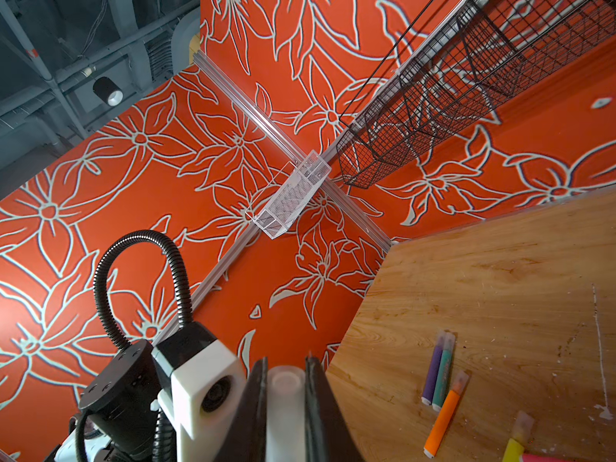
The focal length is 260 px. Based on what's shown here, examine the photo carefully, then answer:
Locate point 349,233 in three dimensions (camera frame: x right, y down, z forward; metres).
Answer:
(0.147, 0.007, 0.980)

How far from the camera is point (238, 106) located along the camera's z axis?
896mm

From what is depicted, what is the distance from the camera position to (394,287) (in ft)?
2.608

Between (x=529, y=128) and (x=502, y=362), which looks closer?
(x=502, y=362)

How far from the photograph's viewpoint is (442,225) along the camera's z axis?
2.666 ft

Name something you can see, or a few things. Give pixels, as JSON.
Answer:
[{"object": "clear pen cap", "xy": [285, 399]}]

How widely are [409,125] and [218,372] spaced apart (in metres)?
0.642

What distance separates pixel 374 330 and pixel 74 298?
78.0 centimetres

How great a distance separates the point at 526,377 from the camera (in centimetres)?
40.1

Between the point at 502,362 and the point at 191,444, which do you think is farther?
the point at 502,362

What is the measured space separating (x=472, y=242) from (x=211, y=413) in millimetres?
697

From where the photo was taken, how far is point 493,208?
2.232 feet

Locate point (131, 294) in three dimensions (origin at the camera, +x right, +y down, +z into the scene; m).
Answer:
(-0.473, 0.157, 0.654)

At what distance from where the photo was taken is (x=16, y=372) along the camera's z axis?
0.536m

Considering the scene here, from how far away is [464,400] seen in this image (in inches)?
17.34

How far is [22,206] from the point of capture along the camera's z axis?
0.591 m

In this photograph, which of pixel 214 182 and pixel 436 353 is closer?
pixel 436 353

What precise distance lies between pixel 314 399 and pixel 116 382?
0.192 meters
